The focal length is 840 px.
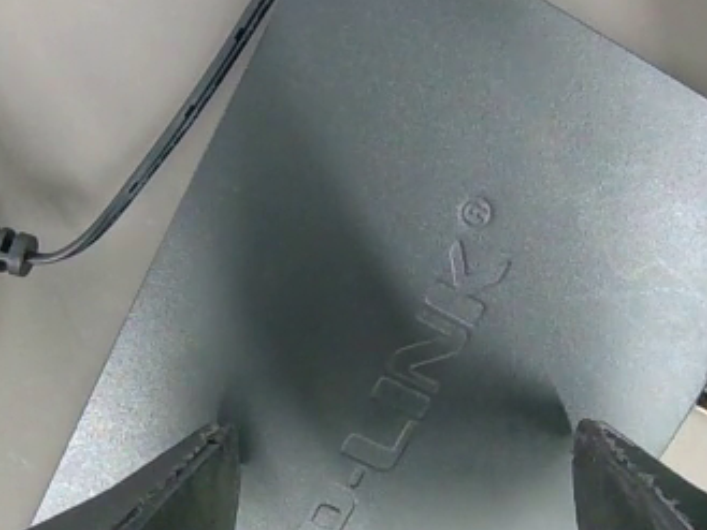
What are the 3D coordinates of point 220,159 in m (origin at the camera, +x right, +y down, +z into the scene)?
(-0.022, -0.017, 0.141)

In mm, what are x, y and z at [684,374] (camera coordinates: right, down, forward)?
(60, 20, 148)

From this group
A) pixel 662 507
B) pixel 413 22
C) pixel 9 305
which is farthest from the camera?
pixel 9 305

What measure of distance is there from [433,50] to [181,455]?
2.95 inches

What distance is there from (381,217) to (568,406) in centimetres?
4.8

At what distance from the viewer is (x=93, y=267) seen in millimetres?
170

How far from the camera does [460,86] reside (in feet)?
0.456

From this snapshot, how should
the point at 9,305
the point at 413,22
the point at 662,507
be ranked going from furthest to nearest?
the point at 9,305 → the point at 413,22 → the point at 662,507

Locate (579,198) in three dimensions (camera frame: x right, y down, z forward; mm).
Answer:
(38, -11, 142)

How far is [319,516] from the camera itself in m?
0.153

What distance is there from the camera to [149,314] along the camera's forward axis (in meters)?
0.146

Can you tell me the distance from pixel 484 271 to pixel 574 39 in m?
0.041

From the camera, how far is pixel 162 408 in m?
0.149

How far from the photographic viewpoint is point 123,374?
0.484 feet

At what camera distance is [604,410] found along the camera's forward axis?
0.149m

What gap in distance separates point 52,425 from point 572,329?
10.8 cm

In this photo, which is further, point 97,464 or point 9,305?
point 9,305

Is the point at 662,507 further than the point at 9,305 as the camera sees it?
No

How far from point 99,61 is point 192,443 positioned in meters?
0.077

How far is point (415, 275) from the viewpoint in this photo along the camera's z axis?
0.475ft

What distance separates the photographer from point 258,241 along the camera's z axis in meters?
0.143
